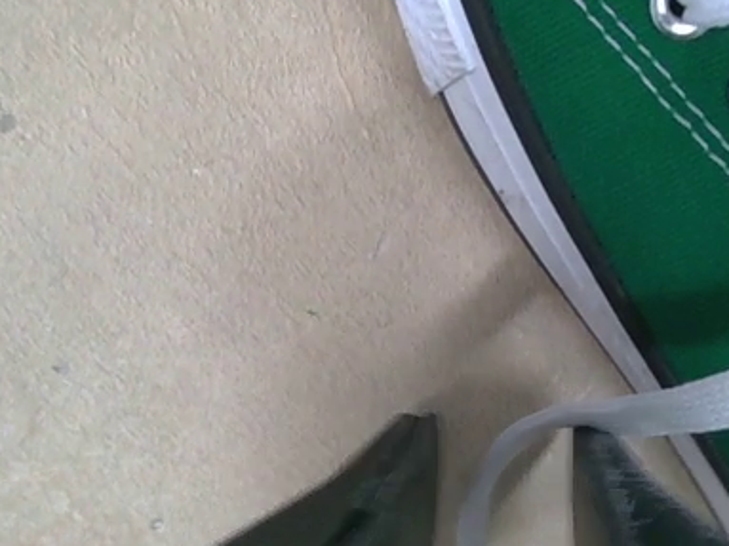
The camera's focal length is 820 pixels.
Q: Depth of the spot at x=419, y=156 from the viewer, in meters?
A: 0.148 meters
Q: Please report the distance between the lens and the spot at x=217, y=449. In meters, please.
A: 0.153 meters
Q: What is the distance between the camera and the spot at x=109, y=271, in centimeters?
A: 14.9 centimeters
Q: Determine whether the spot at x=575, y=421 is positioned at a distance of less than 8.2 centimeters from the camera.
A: no
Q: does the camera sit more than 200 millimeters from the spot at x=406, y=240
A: no
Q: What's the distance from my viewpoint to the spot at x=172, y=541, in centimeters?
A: 15.4 centimeters
